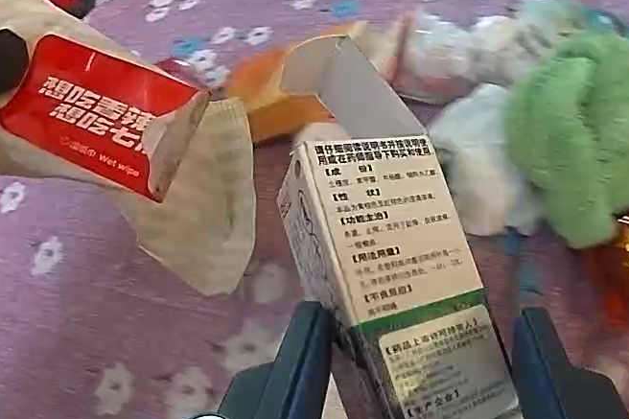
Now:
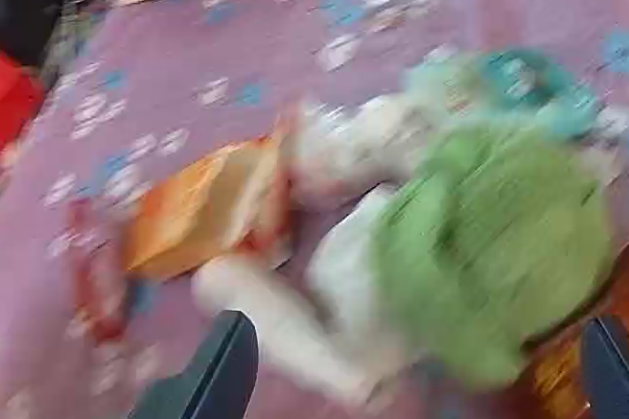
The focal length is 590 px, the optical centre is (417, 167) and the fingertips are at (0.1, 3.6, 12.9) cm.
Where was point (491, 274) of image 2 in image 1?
[619, 135]
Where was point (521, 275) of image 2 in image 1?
out of view
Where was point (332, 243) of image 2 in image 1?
[451, 115]
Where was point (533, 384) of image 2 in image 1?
[620, 247]
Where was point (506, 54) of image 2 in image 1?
[599, 10]
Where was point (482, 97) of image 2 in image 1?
[584, 33]
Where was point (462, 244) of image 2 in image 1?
[597, 110]
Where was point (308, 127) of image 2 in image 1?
[423, 28]
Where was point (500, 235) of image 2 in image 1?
out of view
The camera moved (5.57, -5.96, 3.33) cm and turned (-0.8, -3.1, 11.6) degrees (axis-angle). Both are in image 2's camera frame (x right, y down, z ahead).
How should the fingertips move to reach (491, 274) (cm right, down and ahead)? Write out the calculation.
Same point in image 1: (619, 135)
Lens distortion: small
Corrected for the turn = (619, 135) rotated by (0.8, 3.1, -11.6) degrees = (644, 82)
Shift in y = 82 − 274 = -192 px
Pixels from centre = 82 − 167 = -85 px
Depth = (focal length × move down − pixels from centre × move ahead) / shift = (590 × (-5.96) − (-85) × 3.33) / (-192) = (-3516.4 − (-283.05)) / (-192) = -3233.35 / (-192) = 16.8 cm
Right of the camera = (x − centre x) × depth / focal length = (491 − 417) × 16.8 / 590 = 2.1 cm
Down from the camera = (y − centre y) × depth / focal length = (274 − 167) × 16.8 / 590 = 3.0 cm
From the fingertips = (right, down, depth) − fingertips = (2.1, 3.0, 16.8) − (0.1, 3.6, 12.9) = (2.0, -0.6, 3.9) cm
Would the fingertips close on that exact spot? no
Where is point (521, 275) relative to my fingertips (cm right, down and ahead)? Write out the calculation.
Same point in image 1: out of view, so can't triangulate
Depth ≈ 16.3 cm
Right of the camera = (x − centre x) × depth / focal length = (521 − 417) × 16.3 / 590 = 2.9 cm
Down from the camera = (y − centre y) × depth / focal length = (275 − 167) × 16.3 / 590 = 3.0 cm
From the fingertips = (right, down, depth) − fingertips = (2.9, 3.0, 16.3) − (0.1, 3.6, 12.9) = (2.8, -0.6, 3.4) cm
Would the fingertips close on that exact spot? no
